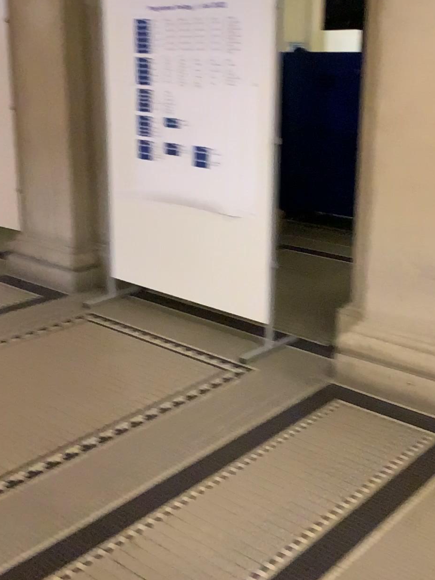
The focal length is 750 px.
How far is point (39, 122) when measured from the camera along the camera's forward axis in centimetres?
466

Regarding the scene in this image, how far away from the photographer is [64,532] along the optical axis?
237 cm

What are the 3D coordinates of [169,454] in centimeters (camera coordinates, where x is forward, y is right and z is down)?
(282, -17, 60)

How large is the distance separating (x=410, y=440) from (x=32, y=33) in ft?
10.8

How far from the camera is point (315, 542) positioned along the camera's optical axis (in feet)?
7.61

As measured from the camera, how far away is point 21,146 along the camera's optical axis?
190 inches

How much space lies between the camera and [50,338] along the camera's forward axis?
157 inches

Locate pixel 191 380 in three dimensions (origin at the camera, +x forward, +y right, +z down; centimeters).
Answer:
(347, -12, 41)

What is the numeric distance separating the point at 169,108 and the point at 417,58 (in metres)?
1.46

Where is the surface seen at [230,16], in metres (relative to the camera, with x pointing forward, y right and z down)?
(3.51, 0.06, -1.31)

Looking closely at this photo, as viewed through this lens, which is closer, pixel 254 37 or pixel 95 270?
pixel 254 37

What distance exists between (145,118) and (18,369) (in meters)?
1.51

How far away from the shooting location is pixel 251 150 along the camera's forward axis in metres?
3.58

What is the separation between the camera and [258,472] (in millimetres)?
2689

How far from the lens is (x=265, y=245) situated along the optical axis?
3633mm

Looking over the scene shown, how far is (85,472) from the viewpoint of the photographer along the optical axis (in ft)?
8.87

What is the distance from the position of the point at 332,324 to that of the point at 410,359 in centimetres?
97

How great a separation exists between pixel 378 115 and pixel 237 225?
97cm

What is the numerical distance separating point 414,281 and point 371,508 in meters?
1.05
